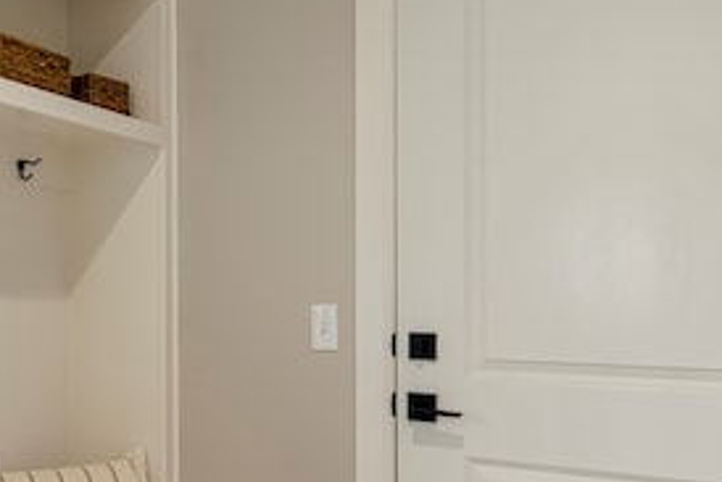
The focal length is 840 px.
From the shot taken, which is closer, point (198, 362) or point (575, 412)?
point (575, 412)

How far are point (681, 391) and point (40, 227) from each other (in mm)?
1630

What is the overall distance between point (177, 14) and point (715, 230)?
1.43 m

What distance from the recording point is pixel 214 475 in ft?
7.34

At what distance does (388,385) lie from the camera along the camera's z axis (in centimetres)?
206

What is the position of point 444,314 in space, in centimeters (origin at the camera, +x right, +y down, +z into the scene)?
(18, 17, 203)

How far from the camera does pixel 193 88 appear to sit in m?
2.33

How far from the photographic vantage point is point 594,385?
6.27 feet

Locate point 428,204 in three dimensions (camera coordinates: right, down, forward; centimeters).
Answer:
(14, -8, 205)

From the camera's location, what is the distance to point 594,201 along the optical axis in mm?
1932

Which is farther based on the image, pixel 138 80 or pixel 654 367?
pixel 138 80

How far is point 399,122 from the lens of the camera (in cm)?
209

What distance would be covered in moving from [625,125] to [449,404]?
699 millimetres

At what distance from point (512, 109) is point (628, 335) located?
54 cm

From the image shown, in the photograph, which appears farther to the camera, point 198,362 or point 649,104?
point 198,362

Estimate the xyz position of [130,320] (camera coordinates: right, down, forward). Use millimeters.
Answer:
(-651, 223, 2299)

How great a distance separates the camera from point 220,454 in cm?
224

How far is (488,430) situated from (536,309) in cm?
29

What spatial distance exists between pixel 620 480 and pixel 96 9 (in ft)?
6.01

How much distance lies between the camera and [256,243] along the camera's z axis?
7.31ft

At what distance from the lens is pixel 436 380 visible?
2.03 m
